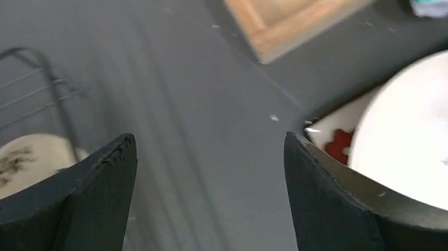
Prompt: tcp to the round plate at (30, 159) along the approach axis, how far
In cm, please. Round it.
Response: 7

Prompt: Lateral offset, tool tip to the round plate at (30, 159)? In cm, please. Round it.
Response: 14 left

